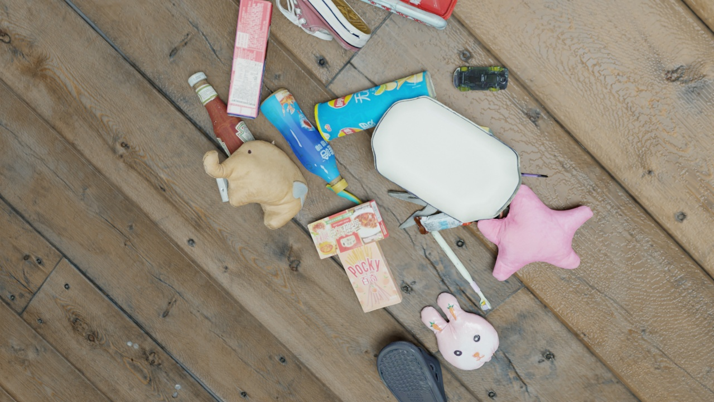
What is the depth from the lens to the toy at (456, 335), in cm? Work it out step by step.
Opposite edges: (424, 307), (489, 361)
Actual size across the line of sight: about 16.7 cm
Apparent size = sqrt((489 - 424)^2 + (361 - 307)^2) = 85 px
Focal length: about 510 px
Distance from the camera = focal length * actual size / apparent size = 510 * 16.7 / 85 = 100.2 cm
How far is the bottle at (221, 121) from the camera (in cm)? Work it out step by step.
Opposite edges: (193, 74), (240, 146)
Actual size across the line of sight: about 16.8 cm
Apparent size = sqrt((240 - 193)^2 + (146 - 74)^2) = 86 px
Distance from the camera = focal length * actual size / apparent size = 510 * 16.8 / 86 = 99.6 cm
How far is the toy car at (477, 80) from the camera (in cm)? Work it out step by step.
Opposite edges: (452, 78), (508, 78)
Actual size across the line of sight: about 9.5 cm
Apparent size = 508 - 452 = 56 px
Distance from the camera = focal length * actual size / apparent size = 510 * 9.5 / 56 = 86.5 cm
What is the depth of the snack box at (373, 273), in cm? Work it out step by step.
Opposite edges: (358, 247), (384, 307)
Actual size across the line of sight: about 13.3 cm
Apparent size = sqrt((384 - 358)^2 + (307 - 247)^2) = 65 px
Distance from the camera = focal length * actual size / apparent size = 510 * 13.3 / 65 = 104.4 cm
